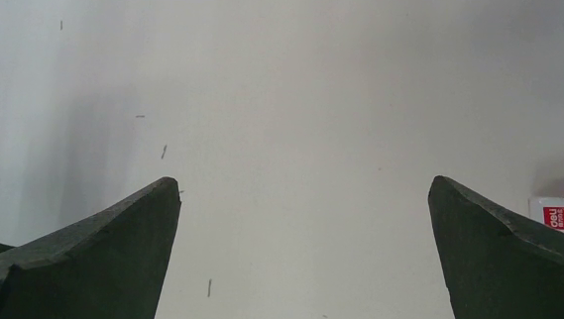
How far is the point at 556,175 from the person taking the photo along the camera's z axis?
7.71 inches

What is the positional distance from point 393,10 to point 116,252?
222 mm

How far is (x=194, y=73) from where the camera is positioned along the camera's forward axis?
0.361 meters

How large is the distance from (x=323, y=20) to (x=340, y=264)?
162 millimetres

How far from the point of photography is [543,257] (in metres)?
0.079

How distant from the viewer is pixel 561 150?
19.6cm

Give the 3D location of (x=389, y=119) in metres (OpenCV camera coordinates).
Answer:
(0.064, -0.024, 0.251)

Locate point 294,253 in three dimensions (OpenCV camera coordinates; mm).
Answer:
(9, 60, 279)

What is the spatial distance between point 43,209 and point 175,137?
0.698 feet

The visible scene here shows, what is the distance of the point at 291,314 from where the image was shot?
0.902 ft

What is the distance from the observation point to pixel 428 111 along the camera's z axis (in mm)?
237

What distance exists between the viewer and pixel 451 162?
8.92 inches

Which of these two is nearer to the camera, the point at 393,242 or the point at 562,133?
the point at 562,133

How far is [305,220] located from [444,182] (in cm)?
15.2

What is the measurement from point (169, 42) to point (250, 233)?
196 millimetres

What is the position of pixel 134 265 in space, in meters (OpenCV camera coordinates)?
(-0.037, 0.027, 0.113)

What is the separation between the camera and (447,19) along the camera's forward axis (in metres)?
0.237

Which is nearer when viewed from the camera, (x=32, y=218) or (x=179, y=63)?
(x=179, y=63)

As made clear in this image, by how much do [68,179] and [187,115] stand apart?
0.179 metres

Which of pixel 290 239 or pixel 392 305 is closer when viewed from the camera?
pixel 392 305

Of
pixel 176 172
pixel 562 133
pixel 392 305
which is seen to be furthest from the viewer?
pixel 176 172

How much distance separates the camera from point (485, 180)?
21.5 centimetres

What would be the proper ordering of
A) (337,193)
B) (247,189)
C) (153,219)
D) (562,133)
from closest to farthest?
(153,219)
(562,133)
(337,193)
(247,189)
